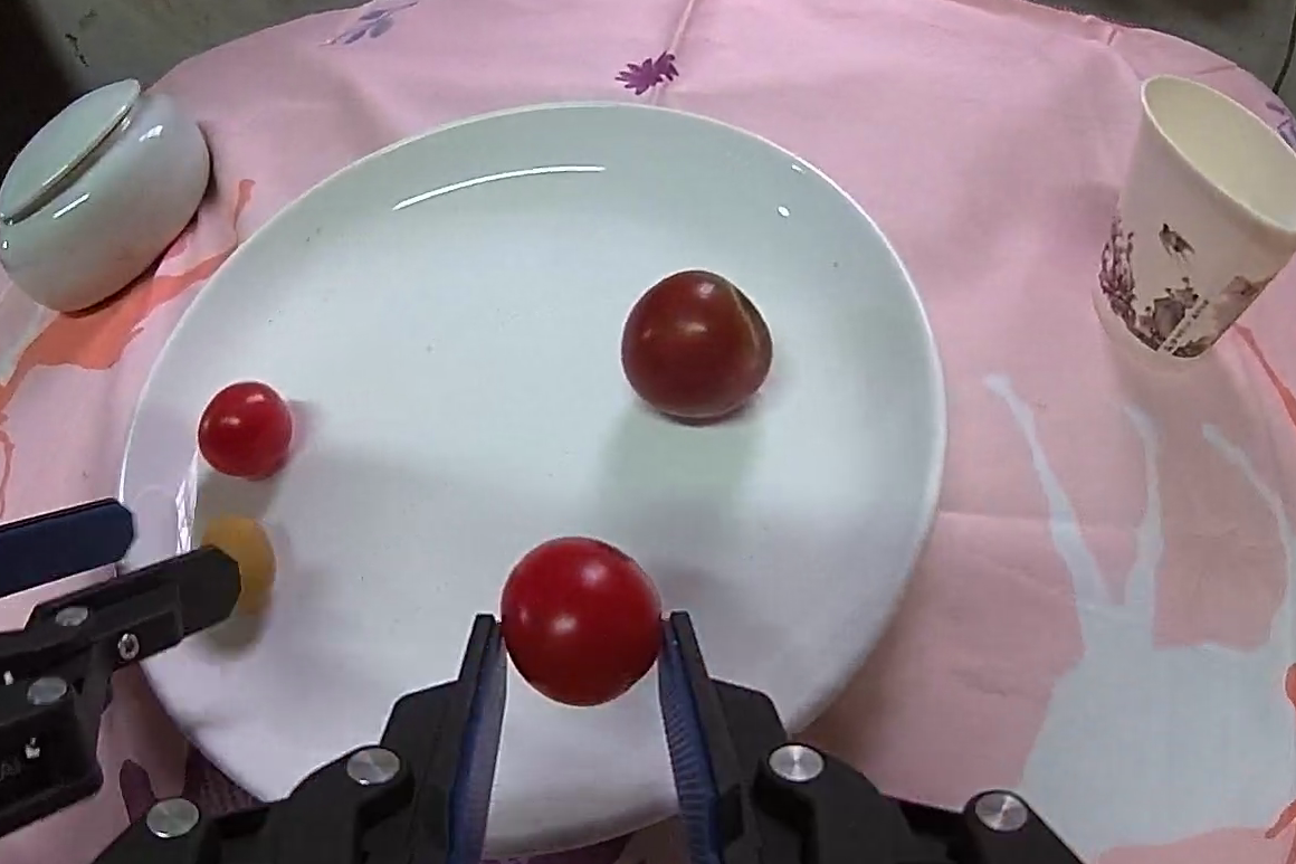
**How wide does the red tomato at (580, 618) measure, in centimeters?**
2.7

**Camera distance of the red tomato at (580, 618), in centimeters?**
11.1

